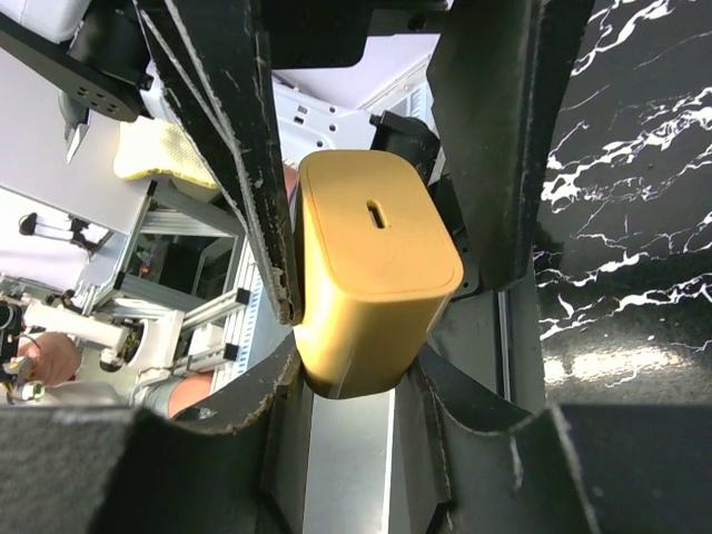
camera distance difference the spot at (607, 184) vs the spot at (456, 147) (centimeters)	25.2
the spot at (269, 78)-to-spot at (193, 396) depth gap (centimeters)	79.2
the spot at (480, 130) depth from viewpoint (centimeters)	11.0
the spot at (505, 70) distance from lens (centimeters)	9.6
